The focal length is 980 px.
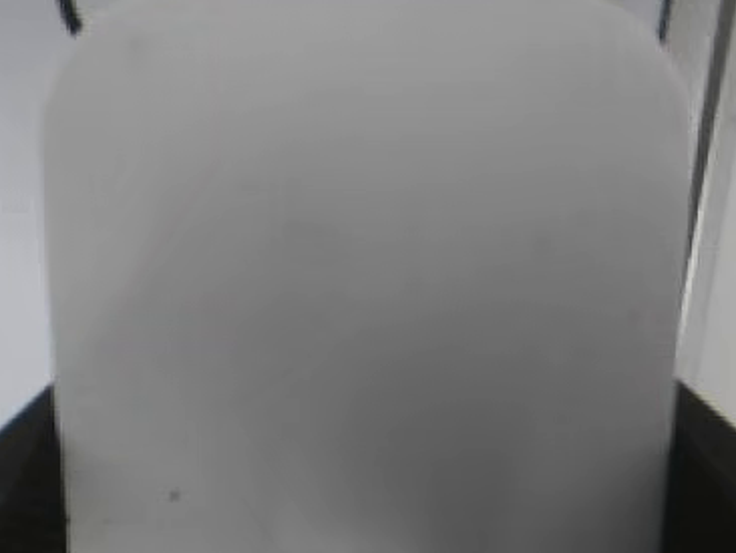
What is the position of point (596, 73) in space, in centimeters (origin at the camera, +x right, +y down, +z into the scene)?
(2.2, -1.9, 9.2)

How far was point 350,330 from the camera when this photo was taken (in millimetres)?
96

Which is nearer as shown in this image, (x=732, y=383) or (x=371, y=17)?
(x=371, y=17)

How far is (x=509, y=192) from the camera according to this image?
0.307 feet

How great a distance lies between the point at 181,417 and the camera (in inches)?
3.87

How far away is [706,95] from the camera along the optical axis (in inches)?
7.86

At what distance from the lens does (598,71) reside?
9.2cm

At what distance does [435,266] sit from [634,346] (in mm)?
22

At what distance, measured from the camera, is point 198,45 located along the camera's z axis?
91 millimetres

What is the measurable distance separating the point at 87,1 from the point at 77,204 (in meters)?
0.094

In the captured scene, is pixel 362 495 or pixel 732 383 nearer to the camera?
pixel 362 495

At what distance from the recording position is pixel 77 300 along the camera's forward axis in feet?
0.317

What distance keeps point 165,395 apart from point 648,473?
0.159 ft

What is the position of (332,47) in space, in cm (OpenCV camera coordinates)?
(-0.3, -2.1, 9.1)

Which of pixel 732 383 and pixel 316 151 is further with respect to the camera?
pixel 732 383

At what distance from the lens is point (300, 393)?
9.8 cm

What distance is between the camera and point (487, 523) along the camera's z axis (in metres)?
0.101

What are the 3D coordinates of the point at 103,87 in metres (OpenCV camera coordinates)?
(-0.025, -0.018, 0.092)

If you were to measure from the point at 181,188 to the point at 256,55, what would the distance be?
0.047 ft

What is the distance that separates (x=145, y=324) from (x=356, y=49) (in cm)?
3.3

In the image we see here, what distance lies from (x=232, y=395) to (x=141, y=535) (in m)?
0.018
